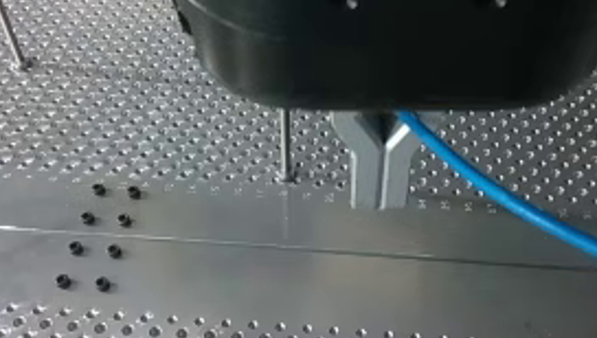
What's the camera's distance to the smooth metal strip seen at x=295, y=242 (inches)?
It's about 21.5 in away.

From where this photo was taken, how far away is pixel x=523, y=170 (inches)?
Looks like 23.5 in.

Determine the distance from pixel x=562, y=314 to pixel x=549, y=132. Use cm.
That's roughly 19.5 cm.

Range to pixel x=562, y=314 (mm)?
502 mm, roughly.

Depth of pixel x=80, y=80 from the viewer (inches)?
Its depth is about 26.6 in.

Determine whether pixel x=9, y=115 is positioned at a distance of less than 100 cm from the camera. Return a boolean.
True

